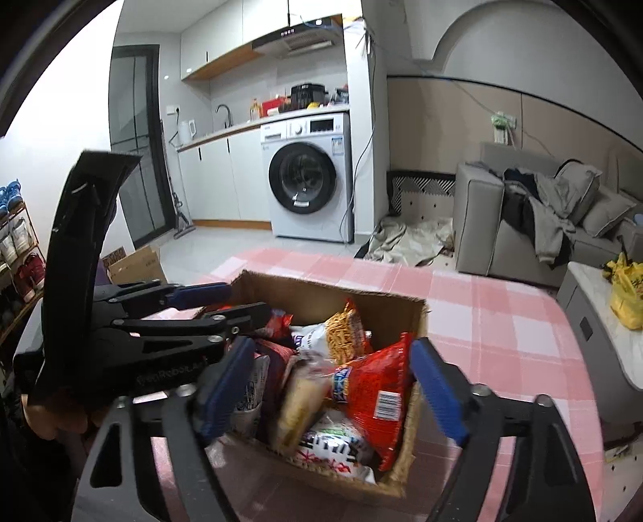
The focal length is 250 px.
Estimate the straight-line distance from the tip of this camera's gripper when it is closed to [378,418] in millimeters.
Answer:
75

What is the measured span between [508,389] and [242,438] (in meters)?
0.308

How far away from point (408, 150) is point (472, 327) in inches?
74.08

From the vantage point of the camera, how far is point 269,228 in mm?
2223

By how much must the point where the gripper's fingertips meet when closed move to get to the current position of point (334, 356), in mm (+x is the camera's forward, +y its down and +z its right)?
(94, 37, 1)

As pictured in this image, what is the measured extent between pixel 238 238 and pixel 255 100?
1432 mm

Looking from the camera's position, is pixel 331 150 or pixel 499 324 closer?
pixel 499 324

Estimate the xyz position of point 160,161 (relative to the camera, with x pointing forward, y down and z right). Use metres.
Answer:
(2.000, -1.287, -1.905)

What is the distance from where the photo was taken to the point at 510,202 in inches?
40.03

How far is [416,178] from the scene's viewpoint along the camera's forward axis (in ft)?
6.135

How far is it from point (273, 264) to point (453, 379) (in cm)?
53.4

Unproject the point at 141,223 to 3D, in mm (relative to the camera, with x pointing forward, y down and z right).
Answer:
(2010, -592, -2064)

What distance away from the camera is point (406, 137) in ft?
5.664

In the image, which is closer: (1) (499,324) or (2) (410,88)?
(1) (499,324)

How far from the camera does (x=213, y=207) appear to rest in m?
2.329

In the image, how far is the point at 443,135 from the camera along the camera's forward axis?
159.0 cm

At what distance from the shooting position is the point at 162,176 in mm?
2087

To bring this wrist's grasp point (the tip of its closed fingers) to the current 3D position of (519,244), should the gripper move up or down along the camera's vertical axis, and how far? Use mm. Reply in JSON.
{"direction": "up", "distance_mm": 223}

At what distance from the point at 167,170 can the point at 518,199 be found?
3136 millimetres

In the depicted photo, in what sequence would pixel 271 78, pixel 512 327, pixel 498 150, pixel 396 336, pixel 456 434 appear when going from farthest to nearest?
pixel 271 78, pixel 498 150, pixel 512 327, pixel 396 336, pixel 456 434

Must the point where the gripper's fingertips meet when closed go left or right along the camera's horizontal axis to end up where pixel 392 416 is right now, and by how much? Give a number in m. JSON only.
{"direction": "right", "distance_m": 0.040}

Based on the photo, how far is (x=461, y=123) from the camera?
147.3 cm

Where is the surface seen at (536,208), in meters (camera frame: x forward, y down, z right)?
(0.950, -0.376, 1.093)

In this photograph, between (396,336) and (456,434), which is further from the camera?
(396,336)

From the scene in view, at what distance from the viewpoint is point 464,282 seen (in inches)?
17.52

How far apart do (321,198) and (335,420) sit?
169.5 centimetres

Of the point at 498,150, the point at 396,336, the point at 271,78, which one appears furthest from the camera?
the point at 271,78
